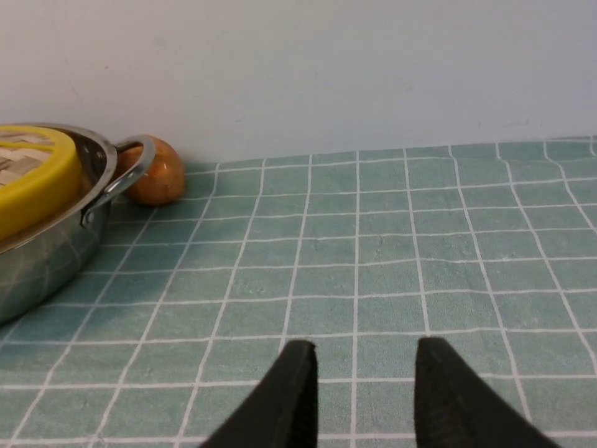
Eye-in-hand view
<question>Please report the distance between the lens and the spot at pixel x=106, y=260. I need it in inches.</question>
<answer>19.0</answer>
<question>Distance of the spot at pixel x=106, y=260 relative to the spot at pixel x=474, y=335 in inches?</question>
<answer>11.9</answer>
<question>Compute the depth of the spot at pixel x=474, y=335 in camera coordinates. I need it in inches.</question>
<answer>13.8</answer>
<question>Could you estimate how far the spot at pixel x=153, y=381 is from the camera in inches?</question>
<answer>13.9</answer>
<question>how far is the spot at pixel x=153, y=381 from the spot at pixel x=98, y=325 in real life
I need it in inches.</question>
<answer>3.1</answer>
